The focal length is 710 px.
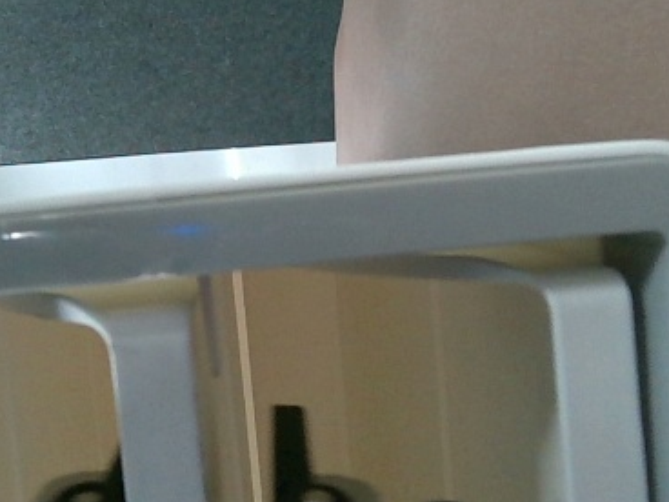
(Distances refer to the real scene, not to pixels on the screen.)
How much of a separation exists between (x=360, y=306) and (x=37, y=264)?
0.559 ft

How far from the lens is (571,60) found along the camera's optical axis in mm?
163

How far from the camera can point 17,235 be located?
9.5 centimetres

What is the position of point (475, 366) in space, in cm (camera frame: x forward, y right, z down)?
(15.8, 3.0, 2.5)

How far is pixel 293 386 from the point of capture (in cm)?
27.9

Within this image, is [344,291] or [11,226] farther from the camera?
[344,291]

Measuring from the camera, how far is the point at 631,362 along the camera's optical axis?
11.1 cm

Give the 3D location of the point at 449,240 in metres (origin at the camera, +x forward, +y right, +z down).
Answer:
(0.100, 0.016, -0.002)

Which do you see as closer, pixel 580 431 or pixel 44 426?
pixel 580 431

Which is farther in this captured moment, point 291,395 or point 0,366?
point 291,395

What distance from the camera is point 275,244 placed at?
98mm

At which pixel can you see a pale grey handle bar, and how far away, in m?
[155,450], 0.101 m

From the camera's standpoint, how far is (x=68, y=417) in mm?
157

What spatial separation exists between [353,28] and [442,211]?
340mm

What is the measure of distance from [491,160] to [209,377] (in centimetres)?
5.2

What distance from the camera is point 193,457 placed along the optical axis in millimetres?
102

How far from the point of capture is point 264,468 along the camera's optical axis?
22.5 centimetres
